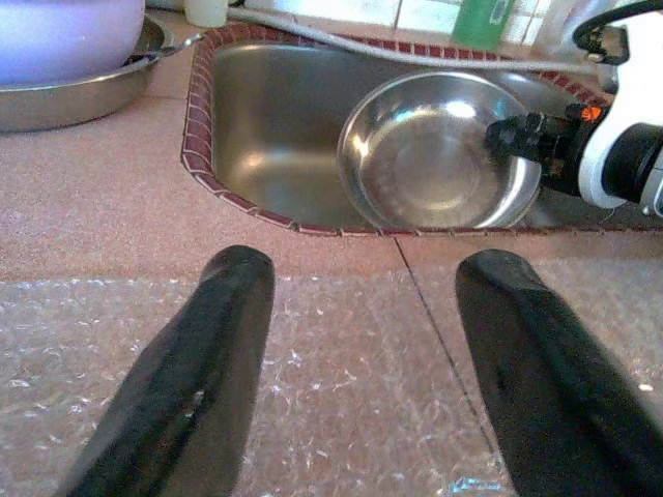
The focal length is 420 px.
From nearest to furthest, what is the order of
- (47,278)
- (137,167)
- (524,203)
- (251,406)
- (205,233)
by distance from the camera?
1. (251,406)
2. (47,278)
3. (205,233)
4. (137,167)
5. (524,203)

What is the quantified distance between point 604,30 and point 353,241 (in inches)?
8.02

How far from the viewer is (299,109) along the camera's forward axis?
0.474 m

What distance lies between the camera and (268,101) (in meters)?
0.453

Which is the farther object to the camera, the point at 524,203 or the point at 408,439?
the point at 524,203

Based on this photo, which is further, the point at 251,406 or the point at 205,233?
the point at 205,233

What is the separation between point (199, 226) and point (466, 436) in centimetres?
13.2

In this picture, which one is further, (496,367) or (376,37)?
(376,37)

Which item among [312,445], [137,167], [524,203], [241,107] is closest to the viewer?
[312,445]

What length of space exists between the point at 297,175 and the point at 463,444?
410 millimetres

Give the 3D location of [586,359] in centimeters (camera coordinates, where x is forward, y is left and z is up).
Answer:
(6.3, -3.9, -1.7)

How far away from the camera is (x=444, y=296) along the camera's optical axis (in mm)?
172

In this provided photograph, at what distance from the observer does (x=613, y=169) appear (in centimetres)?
24.2

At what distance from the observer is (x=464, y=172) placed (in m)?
0.321

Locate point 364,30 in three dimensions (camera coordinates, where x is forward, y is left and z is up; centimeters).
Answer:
(49.1, -3.7, 25.7)

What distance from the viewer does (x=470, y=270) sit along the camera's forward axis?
95 mm

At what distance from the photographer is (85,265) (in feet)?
0.502

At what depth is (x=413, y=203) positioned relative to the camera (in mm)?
315

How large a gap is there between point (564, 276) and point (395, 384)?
0.354 ft

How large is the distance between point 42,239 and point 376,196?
0.710 feet

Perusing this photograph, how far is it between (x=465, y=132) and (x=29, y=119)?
0.282 m

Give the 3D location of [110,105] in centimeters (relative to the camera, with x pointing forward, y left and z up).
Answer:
(23.1, 12.4, 7.9)

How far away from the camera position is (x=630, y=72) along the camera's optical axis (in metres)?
0.237
